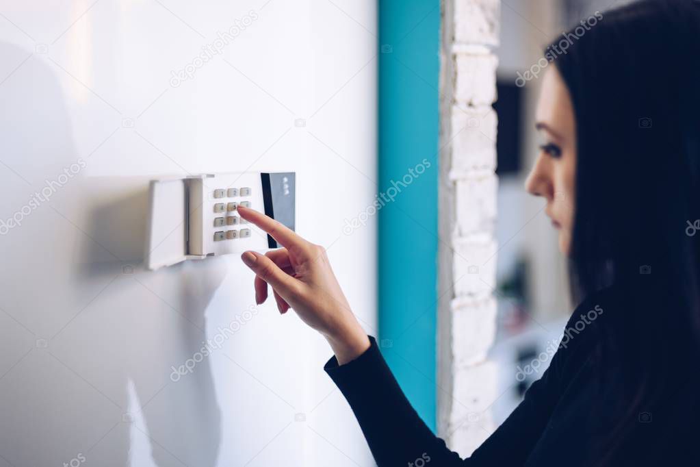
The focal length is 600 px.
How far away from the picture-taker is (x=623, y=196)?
515 mm

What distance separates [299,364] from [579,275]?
1.17 feet

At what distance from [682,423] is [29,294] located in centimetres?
55

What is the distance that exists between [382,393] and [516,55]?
4.08 feet

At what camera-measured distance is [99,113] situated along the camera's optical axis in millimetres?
531

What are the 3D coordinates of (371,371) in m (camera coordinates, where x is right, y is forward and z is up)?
(0.02, 0.66, -0.15)

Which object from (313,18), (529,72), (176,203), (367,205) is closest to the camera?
(176,203)

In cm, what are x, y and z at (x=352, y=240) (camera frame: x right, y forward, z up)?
(0, 88, -1)

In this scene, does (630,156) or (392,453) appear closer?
(630,156)

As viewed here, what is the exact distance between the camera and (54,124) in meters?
0.50

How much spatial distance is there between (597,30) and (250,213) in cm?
36

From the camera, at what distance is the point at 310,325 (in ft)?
2.15

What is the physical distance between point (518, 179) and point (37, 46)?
4.40 ft

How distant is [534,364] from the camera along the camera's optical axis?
5.10ft

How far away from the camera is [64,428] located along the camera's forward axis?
0.53 m

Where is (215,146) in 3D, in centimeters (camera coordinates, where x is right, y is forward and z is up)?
(-14, 64, 9)

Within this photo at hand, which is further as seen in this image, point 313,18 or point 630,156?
point 313,18

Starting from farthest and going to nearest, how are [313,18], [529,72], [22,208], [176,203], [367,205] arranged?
1. [529,72]
2. [367,205]
3. [313,18]
4. [176,203]
5. [22,208]

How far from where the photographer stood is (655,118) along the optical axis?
0.49m

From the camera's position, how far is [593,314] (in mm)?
635

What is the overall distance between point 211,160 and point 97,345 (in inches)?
8.6

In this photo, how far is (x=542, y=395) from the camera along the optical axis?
26.8 inches
